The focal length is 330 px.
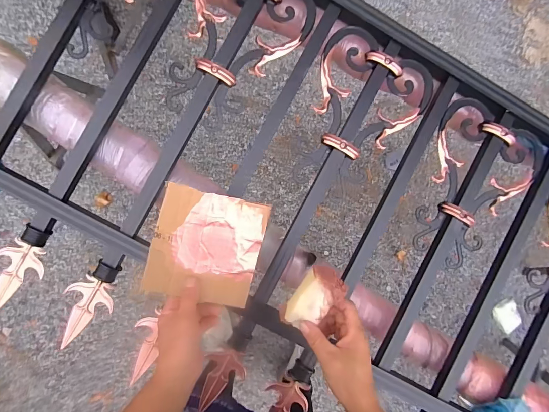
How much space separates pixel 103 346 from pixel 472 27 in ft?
6.123

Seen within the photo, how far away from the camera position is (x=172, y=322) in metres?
0.436

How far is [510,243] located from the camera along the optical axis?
66.7cm

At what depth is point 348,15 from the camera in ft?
2.094

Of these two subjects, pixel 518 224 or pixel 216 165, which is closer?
pixel 518 224

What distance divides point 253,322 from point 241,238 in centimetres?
19.9

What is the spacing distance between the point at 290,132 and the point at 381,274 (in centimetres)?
65.3

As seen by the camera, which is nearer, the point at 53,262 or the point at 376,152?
the point at 53,262

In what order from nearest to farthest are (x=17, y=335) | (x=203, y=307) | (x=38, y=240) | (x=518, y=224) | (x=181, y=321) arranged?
(x=181, y=321) < (x=203, y=307) < (x=38, y=240) < (x=518, y=224) < (x=17, y=335)

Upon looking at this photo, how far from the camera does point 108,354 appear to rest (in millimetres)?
1157

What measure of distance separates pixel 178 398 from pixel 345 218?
99.2cm

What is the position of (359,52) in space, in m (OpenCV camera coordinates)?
(0.166, -0.300, 0.653)

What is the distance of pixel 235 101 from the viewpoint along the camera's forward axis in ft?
4.095

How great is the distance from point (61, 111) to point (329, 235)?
94.4 cm

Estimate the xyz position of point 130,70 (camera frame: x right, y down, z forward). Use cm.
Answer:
(-25.6, -24.0, 59.1)

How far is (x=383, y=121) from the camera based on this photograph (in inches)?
25.30

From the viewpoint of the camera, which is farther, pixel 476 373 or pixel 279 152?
pixel 279 152

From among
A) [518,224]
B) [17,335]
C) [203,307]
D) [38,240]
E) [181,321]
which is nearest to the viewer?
[181,321]

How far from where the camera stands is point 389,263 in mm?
1300

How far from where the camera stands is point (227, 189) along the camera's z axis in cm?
122.0

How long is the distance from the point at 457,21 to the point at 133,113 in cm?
133.1

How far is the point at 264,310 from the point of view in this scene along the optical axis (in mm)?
610

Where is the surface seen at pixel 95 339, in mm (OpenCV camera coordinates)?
(-608, 453, 1136)
